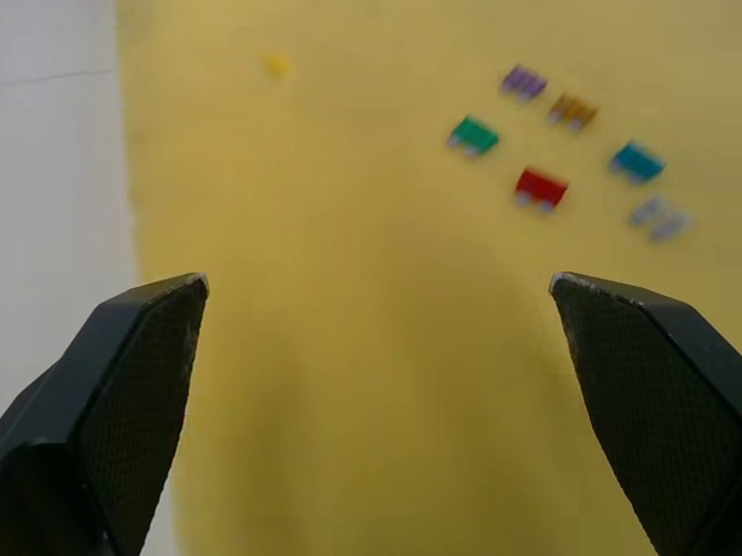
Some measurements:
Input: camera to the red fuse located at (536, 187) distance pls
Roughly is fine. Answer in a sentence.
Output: The camera is 8 inches from the red fuse located at (536, 187).
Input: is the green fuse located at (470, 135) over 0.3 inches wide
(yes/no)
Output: yes
